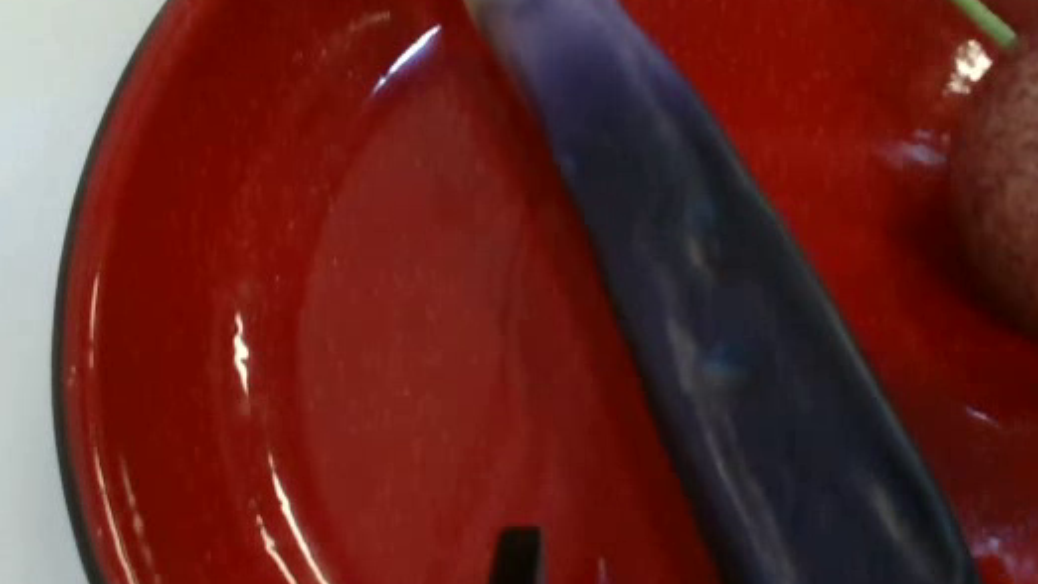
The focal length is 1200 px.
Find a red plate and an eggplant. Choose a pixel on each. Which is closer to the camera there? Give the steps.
Red plate: pixel (339, 352), depth: about 25.2 cm
Eggplant: pixel (830, 529), depth: about 19.5 cm
Depths: 19.5 < 25.2
Answer: eggplant
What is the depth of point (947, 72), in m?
0.256
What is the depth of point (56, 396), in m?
0.220
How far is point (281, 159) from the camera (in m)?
0.258
